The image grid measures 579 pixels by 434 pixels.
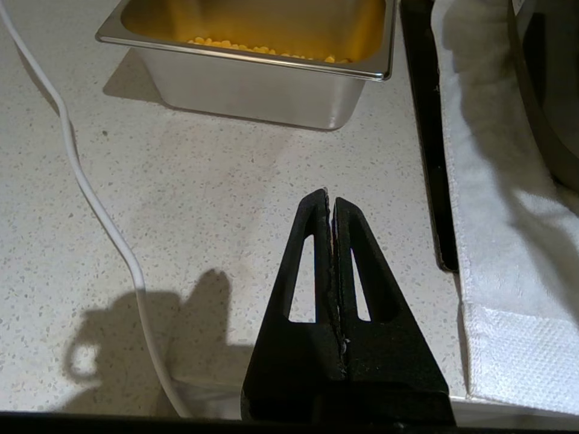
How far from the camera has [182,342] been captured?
0.25 meters

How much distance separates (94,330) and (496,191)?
315 mm

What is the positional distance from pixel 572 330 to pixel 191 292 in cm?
25.9

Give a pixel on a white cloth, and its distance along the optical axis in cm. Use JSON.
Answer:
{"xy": [509, 240], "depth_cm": 29.4}

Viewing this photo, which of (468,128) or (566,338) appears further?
(468,128)

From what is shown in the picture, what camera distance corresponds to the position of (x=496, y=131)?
346 mm

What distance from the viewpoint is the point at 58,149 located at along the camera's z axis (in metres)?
0.34

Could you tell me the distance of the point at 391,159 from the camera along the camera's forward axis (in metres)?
0.34

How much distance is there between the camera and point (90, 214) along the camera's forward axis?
30.2 centimetres

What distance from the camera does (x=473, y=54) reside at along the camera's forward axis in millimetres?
389

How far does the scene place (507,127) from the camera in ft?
1.15

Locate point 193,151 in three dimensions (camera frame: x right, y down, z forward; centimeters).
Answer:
(-8.3, -5.6, 33.9)

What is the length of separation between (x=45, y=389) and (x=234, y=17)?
1.120 ft

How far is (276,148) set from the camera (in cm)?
34.3

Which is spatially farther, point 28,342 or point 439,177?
point 439,177

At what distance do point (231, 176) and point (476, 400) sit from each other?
23.5 centimetres

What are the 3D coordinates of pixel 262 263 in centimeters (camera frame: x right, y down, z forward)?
(-1.9, 3.4, 28.3)
